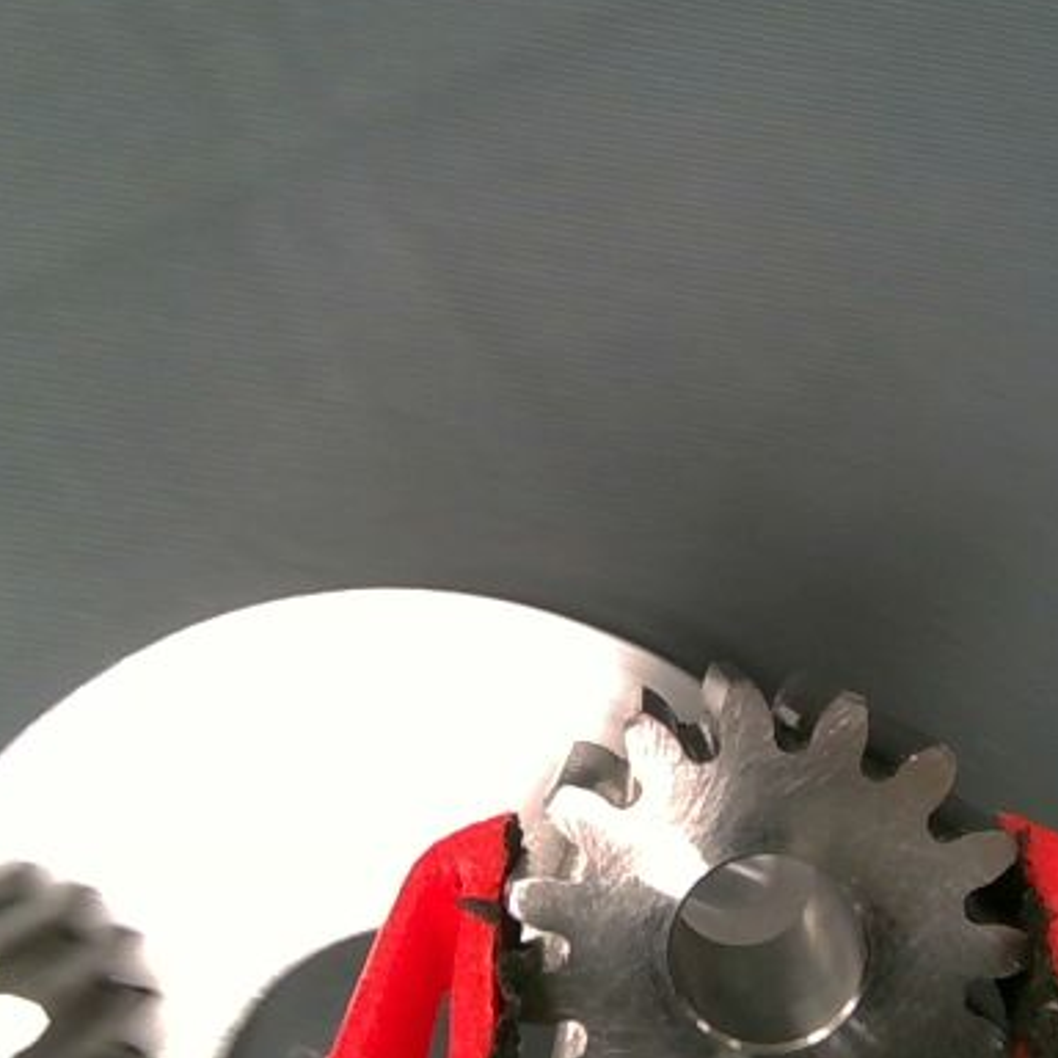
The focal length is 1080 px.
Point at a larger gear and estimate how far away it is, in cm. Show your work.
Pixel: (745, 902)
Edge pixels: (509, 894), (987, 992)
Span in pixels = sqrt((987 - 509)**2 + (992 - 894)**2) = 488 px
Physical span ~ 3.8 cm
Depth = focal length * physical span / span in pixels = 1080 * 3.8 / 488 = 8.4 cm
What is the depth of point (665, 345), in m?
0.16
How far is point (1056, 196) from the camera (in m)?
0.16
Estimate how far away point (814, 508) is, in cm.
15.7
